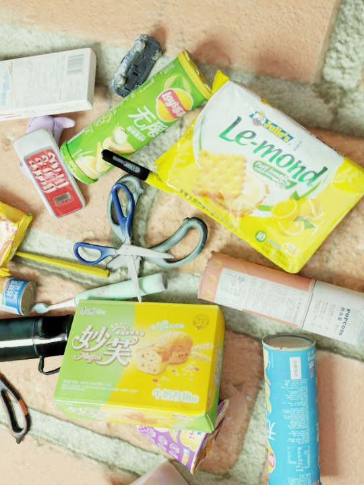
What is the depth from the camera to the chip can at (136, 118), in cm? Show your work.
Edge pixels: (70, 172), (201, 71)
True size parallel to the image plane ≈ 22.2 cm
Size in pixels = √((201 - 70)² + (172 - 71)²) = 165 px
Focal length ≈ 620 px
Depth = focal length · true size / size in pixels = 620 · 22.2 / 165 = 83.4 cm
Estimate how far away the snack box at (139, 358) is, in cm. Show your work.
Edge pixels: (59, 371), (221, 371)
True size parallel to the image plane ≈ 22.1 cm
Size in pixels = 221 - 59 = 162 px
Depth = focal length · true size / size in pixels = 620 · 22.1 / 162 = 84.6 cm
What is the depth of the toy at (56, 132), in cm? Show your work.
Edge pixels: (71, 118), (24, 175)
True size parallel to the image plane ≈ 10.6 cm
Size in pixels = √((71 - 24)² + (175 - 118)²) = 74 px
Depth = focal length · true size / size in pixels = 620 · 10.6 / 74 = 88.8 cm
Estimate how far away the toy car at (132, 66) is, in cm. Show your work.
Edge pixels: (154, 37), (117, 95)
True size parallel to the image plane ≈ 9.4 cm
Size in pixels = √((154 - 117)² + (95 - 37)²) = 69 px
Depth = focal length · true size / size in pixels = 620 · 9.4 / 69 = 84.5 cm
